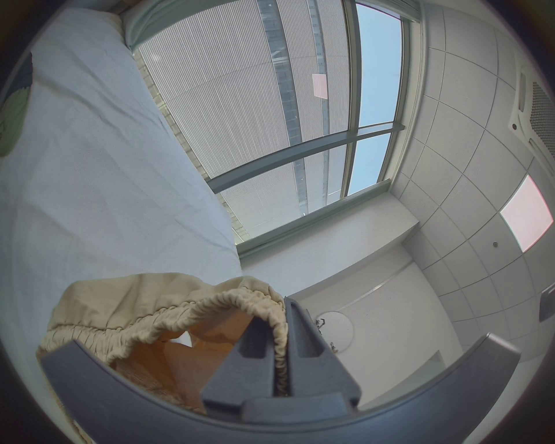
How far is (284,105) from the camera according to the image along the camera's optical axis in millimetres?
1074

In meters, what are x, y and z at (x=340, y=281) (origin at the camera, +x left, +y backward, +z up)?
(-1.039, -2.232, -0.966)

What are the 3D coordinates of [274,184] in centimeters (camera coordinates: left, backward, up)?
(2.7, -160.1, 40.6)

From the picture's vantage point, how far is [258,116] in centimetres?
108.8

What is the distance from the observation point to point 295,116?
1.186 metres

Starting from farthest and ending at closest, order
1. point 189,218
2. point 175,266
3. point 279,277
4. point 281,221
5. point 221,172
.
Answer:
point 281,221 → point 279,277 → point 221,172 → point 189,218 → point 175,266

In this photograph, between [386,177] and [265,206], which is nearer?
[265,206]

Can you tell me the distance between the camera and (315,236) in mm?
2067

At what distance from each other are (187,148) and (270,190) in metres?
0.924

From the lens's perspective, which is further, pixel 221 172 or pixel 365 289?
pixel 365 289

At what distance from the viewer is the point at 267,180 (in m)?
1.522

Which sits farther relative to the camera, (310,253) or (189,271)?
(310,253)

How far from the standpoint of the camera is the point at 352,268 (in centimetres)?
195.8

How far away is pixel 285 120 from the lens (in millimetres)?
1195

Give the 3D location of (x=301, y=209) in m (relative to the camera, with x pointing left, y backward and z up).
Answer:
(-0.345, -2.094, 0.180)

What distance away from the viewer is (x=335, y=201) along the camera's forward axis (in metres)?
2.278

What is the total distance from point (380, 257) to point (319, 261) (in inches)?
52.42

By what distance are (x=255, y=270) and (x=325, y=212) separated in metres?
1.256

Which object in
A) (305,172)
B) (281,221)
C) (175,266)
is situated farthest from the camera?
(281,221)

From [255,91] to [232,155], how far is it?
58.7 centimetres

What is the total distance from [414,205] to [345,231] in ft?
4.404

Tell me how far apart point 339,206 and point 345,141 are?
930mm

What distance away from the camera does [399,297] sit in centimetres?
188.0
